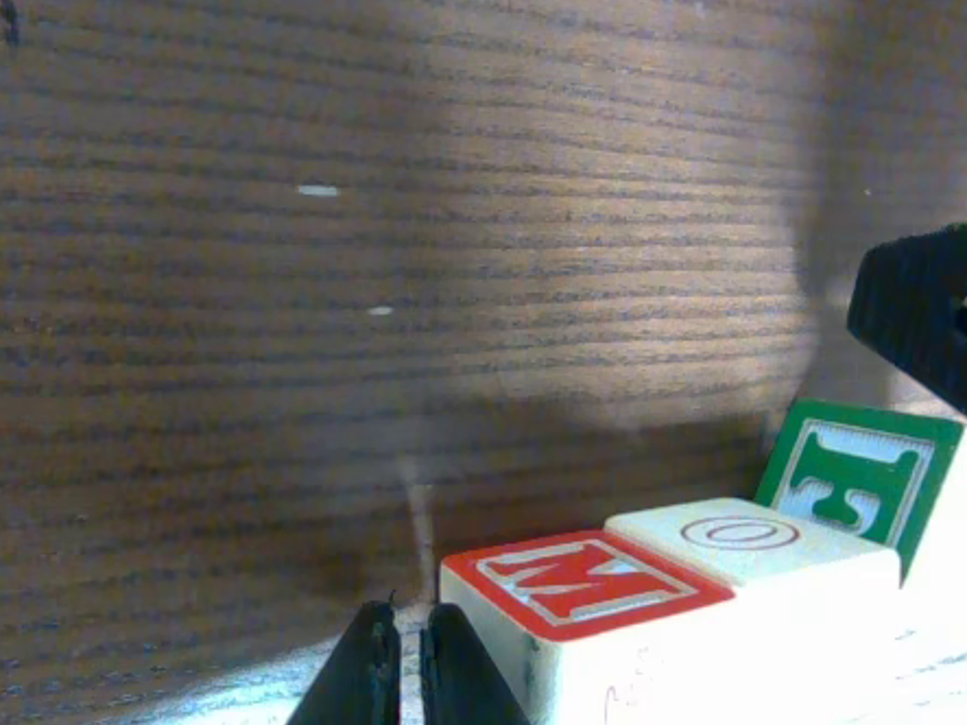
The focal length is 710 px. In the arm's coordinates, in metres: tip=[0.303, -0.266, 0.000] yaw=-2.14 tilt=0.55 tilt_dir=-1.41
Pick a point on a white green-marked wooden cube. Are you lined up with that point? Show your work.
White green-marked wooden cube: pixel (898, 477)
Spot straight below the gripper: (377, 613)
Gap right in the picture ≈ 0.075 m
Gap up in the picture ≈ 0.020 m
Picture right, in the arm's axes = (cos(yaw), sin(yaw)) = (cos(-2.14), sin(-2.14)) = (-0.539, -0.842)
Picture up, in the arm's axes = (-sin(yaw), cos(yaw)) = (0.842, -0.539)
Move = gap right × picture right + gap up × picture up = 0.075 × (-0.539, -0.842) + 0.020 × (0.842, -0.539) = (-0.024, -0.074) m
New position = tip + move = (0.303, -0.266) + (-0.024, -0.074) = (0.279, -0.340) m
Distance to move = √((-0.024)² + (-0.074)²) = 0.078 m
Lined up (within 0.02 m)? 0.078 ≥ 0.02, so no
